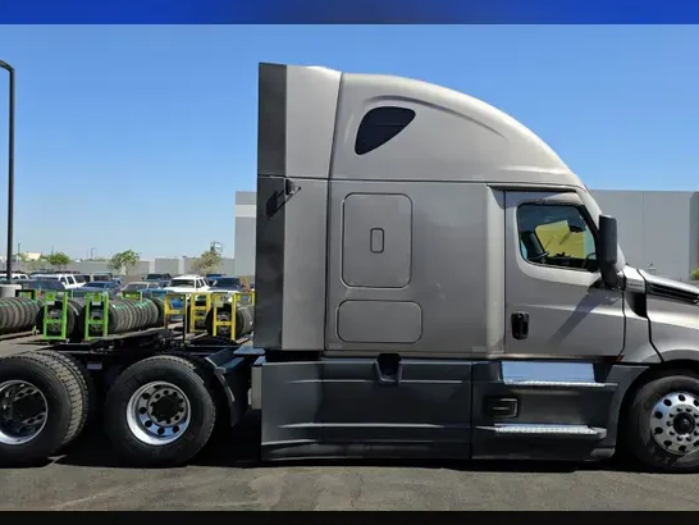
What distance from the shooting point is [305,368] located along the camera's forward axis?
19.8ft

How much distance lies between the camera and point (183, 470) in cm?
618

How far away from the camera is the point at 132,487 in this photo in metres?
5.70

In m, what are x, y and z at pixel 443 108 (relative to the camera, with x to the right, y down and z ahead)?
(0.89, -1.46, 6.15)

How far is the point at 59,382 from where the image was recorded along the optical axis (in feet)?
20.6

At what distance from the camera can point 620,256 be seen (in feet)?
20.4

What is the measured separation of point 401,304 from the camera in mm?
6027

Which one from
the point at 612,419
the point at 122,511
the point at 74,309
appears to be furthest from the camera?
the point at 74,309

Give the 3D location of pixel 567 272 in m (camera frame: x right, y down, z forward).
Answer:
(2.08, 0.09, 6.17)

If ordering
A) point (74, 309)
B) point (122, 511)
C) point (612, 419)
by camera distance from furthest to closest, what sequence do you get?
point (74, 309) > point (612, 419) > point (122, 511)

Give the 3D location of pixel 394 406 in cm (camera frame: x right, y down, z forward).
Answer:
(42, 134, 600)

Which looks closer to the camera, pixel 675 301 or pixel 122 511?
pixel 122 511

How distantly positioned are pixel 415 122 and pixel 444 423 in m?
2.83

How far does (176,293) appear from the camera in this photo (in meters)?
24.1

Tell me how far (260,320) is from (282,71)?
2.36 m

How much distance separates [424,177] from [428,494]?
2.83m

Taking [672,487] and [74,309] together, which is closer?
[672,487]

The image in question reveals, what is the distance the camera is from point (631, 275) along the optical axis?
6.20m

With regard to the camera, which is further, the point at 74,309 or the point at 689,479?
the point at 74,309

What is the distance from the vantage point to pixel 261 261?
6.06 metres

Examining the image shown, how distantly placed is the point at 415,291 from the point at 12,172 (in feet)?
64.4

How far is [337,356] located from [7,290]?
56.8 feet

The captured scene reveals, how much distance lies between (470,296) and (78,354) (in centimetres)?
411
